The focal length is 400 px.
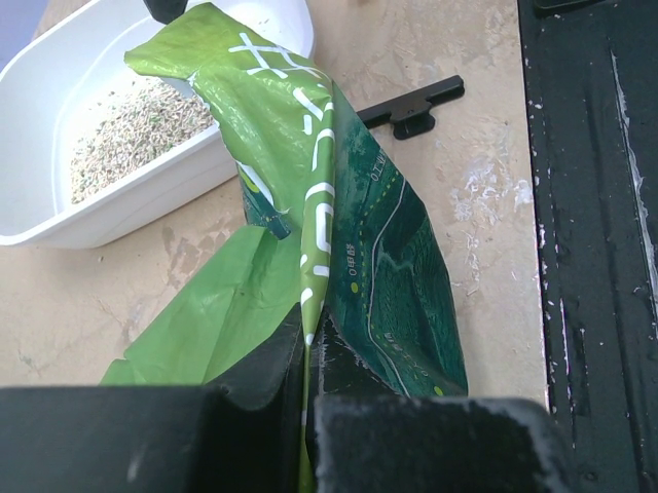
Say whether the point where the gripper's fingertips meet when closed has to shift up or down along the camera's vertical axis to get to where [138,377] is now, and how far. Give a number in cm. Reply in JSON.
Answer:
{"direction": "down", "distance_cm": 2.2}

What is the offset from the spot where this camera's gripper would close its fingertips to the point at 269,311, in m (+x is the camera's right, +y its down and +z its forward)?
(-0.018, 0.001, 0.015)

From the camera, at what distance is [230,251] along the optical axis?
0.180 m

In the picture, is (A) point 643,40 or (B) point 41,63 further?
(B) point 41,63

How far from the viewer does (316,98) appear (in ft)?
0.477

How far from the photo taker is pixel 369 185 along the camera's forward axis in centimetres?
17.1

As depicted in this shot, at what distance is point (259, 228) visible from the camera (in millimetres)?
185

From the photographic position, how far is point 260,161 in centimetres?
16.2

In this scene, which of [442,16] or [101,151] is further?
[101,151]

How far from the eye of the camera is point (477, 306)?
28.2 centimetres

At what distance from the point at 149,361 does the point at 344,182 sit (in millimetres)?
101

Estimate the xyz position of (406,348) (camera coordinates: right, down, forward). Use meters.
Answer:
(0.033, 0.045, 0.184)

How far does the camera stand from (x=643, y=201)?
264mm

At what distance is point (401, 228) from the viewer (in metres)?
0.188

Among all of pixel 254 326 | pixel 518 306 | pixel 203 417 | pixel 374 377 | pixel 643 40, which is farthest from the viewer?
pixel 643 40

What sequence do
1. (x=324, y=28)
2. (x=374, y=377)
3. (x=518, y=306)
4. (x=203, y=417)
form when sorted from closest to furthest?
(x=203, y=417)
(x=374, y=377)
(x=518, y=306)
(x=324, y=28)

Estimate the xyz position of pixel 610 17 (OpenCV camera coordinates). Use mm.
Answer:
(222, -187, 320)

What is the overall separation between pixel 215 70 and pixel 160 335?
0.351 feet

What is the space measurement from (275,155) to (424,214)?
8.4 cm

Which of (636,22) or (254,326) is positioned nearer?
(254,326)

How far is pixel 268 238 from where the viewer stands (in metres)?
0.184

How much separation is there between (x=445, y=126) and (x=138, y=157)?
0.317 m

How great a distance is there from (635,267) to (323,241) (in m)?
0.241

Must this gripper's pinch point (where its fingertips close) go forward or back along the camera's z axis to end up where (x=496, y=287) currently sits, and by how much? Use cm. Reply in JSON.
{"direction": "forward", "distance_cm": 13.5}

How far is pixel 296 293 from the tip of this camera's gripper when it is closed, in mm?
18

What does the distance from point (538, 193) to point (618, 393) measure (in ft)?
0.463

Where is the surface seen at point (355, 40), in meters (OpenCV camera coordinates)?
(0.020, -0.215, 0.409)
